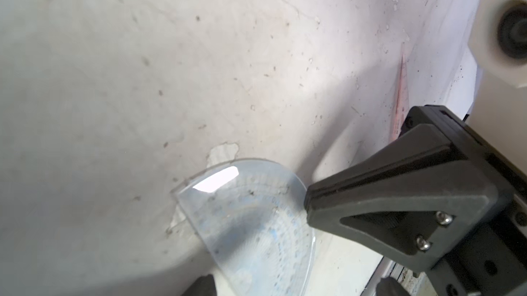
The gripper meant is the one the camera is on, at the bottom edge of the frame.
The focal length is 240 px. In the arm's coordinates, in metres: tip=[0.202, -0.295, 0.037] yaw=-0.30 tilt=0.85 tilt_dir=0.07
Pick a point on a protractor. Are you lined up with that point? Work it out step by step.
Protractor: at (253, 239)
Where the gripper would land if lowered vertically: (257, 261)
Gap right in the image ≈ -0.002 m
Gap up in the image ≈ 0.011 m
Image right, in the arm's axes = (cos(yaw), sin(yaw)) = (cos(-0.30), sin(-0.30)) = (0.955, -0.296)
Image up, in the arm's axes = (-sin(yaw), cos(yaw)) = (0.296, 0.955)
Move = gap right * image right + gap up * image up = -0.002 * (0.955, -0.296) + 0.011 * (0.296, 0.955) = (0.001, 0.011) m
Goal = tip + move = (0.202, -0.295) + (0.001, 0.011) = (0.203, -0.284) m
Length of the move = sqrt(0.001^2 + 0.011^2) = 0.011 m
Lined up (within 0.02 m)? 0.011 < 0.02, so yes
